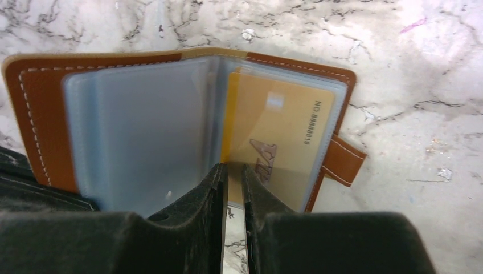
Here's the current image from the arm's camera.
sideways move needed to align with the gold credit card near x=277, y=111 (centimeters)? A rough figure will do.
Right: 2 centimetres
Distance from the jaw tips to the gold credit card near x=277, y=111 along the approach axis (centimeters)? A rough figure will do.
1 centimetre
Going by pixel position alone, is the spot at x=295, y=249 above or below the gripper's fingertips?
Below
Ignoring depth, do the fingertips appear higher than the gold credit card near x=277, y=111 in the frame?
No
